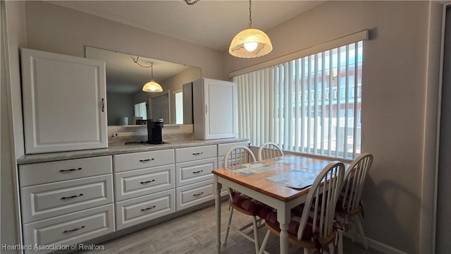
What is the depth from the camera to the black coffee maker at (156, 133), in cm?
229.1
